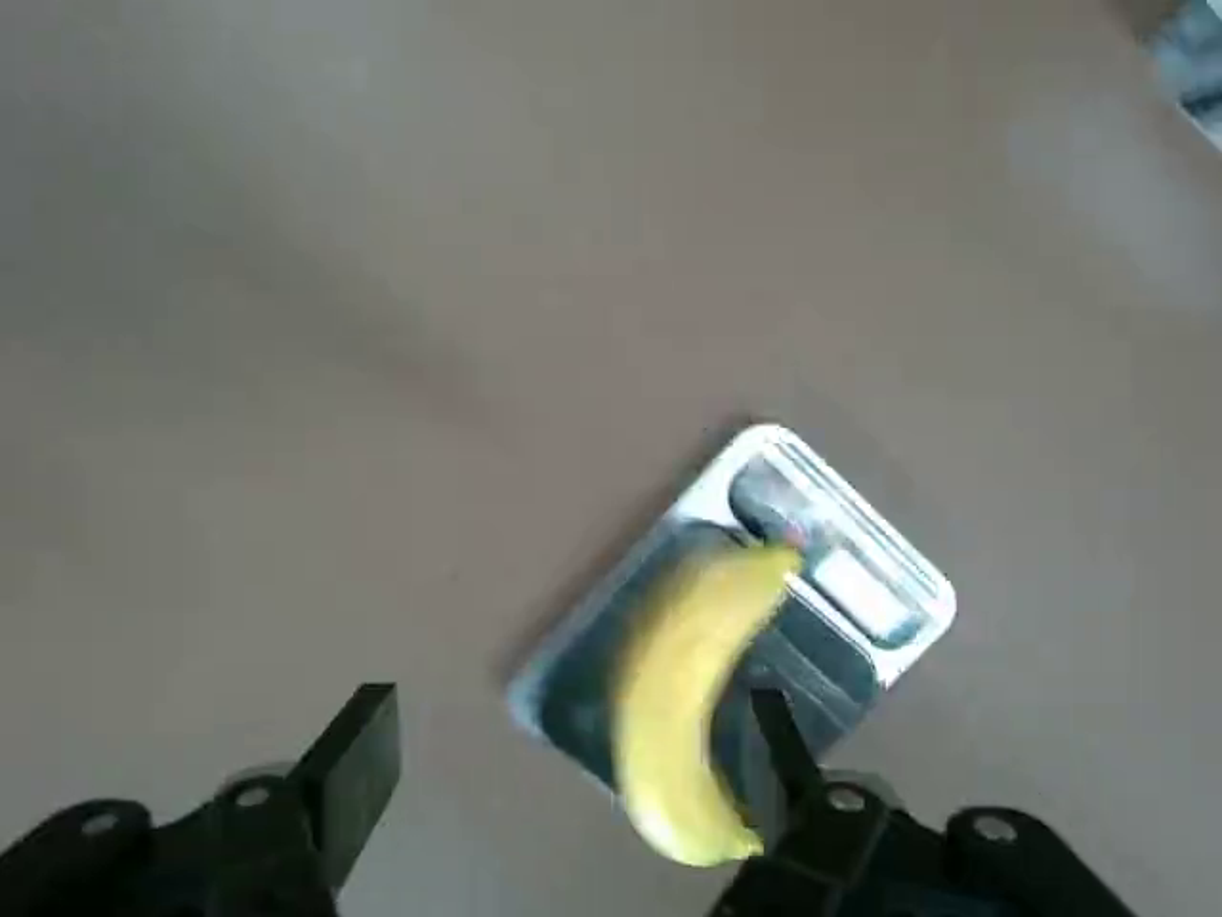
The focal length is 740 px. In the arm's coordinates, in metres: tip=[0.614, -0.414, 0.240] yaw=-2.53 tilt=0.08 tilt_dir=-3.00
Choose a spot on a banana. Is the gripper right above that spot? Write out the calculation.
Banana: at (722, 593)
Spot straight below the gripper: (574, 488)
Gap right in the picture ~ 0.071 m
Gap up in the picture ~ -0.042 m
Picture right, in the arm's axes = (cos(yaw), sin(yaw)) = (cos(-2.53), sin(-2.53)) = (-0.819, -0.574)
Picture up, in the arm's axes = (-sin(yaw), cos(yaw)) = (0.574, -0.819)
Move = gap right * picture right + gap up * picture up = 0.071 * (-0.819, -0.574) + (-0.042) * (0.574, -0.819) = (-0.082, -0.006) m
Goal = tip + move = (0.614, -0.414) + (-0.082, -0.006) = (0.532, -0.420) m
Length of the move = sqrt((-0.082)**2 + (-0.006)**2) = 0.082 m
Lined up (within 0.02 m)? 0.082 >= 0.02, so no
